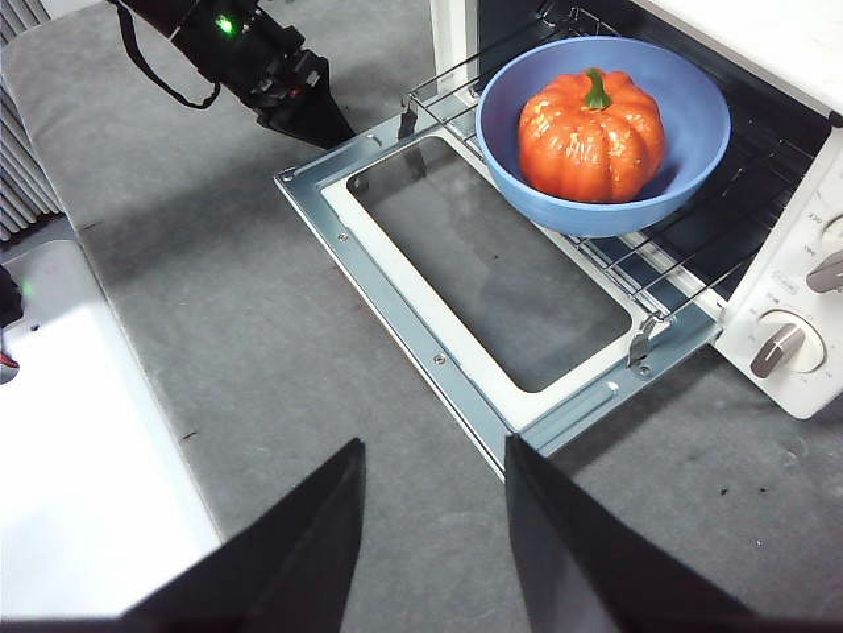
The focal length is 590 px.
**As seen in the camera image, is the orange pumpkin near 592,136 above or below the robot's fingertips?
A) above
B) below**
A

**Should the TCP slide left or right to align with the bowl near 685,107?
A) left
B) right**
B

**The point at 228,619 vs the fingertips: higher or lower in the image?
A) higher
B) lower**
B

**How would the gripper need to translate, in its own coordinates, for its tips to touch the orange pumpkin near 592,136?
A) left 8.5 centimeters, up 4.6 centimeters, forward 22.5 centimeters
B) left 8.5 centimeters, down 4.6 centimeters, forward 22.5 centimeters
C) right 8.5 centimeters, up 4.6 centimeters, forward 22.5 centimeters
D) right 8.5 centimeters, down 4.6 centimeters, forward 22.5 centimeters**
C

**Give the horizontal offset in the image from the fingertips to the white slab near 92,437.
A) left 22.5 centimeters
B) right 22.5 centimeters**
A

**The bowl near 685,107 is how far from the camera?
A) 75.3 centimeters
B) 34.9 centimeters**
B

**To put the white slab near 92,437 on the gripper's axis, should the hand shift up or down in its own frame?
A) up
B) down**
B

